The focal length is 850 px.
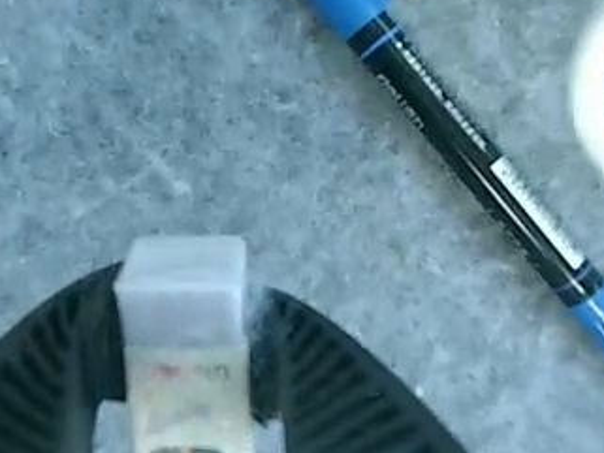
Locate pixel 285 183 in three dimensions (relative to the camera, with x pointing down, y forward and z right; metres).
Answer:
(-0.009, 0.186, -0.004)

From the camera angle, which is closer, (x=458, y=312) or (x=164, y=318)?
(x=164, y=318)

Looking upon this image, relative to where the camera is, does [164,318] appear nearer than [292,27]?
Yes

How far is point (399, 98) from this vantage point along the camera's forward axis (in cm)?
18.5

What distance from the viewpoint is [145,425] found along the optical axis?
12.1 cm

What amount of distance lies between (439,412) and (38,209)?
96 mm

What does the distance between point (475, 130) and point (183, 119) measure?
6.3cm

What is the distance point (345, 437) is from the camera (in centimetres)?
9.8

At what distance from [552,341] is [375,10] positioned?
8.2cm

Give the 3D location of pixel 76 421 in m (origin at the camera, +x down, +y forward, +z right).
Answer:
(0.023, 0.099, -0.026)

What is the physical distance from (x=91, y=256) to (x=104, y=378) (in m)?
0.069

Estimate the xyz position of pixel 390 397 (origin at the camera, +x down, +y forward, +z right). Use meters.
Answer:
(0.020, 0.104, 0.010)

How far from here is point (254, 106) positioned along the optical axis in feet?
0.610

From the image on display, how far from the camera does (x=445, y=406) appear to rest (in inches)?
7.46

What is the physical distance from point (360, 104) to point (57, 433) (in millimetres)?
114

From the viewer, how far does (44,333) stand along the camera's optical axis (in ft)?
0.359

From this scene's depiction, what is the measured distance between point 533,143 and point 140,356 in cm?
11.4

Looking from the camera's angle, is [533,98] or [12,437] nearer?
[12,437]

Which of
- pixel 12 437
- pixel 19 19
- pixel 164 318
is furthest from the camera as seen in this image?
pixel 19 19

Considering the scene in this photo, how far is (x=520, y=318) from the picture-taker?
194mm

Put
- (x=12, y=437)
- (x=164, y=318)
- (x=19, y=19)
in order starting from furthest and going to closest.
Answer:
(x=19, y=19)
(x=164, y=318)
(x=12, y=437)

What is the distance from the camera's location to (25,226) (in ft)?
0.578

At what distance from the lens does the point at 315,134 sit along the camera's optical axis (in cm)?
18.8
